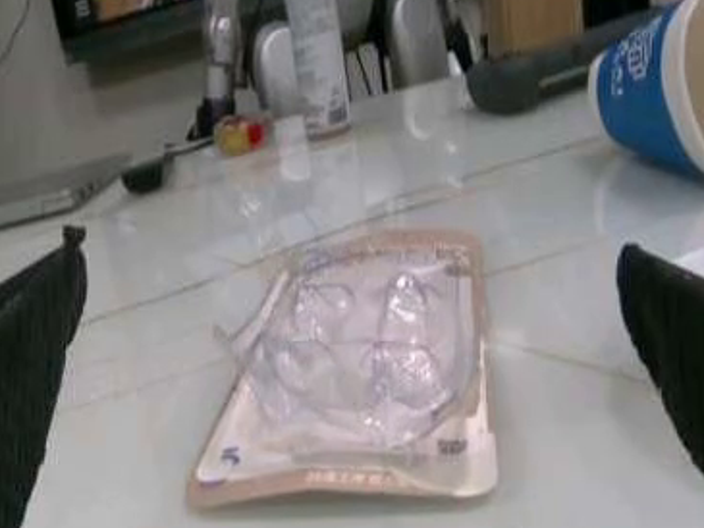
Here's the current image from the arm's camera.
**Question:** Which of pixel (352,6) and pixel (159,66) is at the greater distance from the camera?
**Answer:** pixel (159,66)

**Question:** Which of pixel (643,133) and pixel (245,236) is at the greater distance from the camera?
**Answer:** pixel (245,236)

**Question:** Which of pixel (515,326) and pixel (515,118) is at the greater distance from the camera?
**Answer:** pixel (515,118)

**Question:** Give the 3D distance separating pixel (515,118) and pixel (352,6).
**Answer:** roughly 0.487 metres

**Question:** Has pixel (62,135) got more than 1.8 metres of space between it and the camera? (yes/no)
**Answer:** yes

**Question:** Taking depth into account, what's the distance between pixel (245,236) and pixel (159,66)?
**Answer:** roughly 2.191 metres

